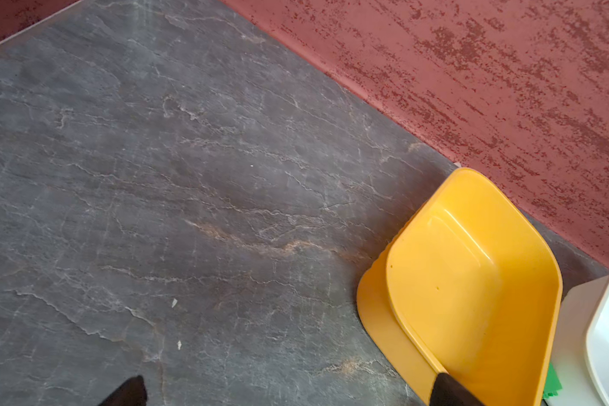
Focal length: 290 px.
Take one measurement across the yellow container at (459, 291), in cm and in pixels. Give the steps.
Real size ~ 16.9 cm
Edge pixels: (396, 236), (546, 372)
Size in pixels = sqrt((546 - 396)**2 + (372 - 236)**2) = 202 px
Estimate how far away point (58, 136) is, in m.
0.243
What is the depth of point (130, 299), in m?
0.213
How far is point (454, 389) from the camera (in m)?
0.084
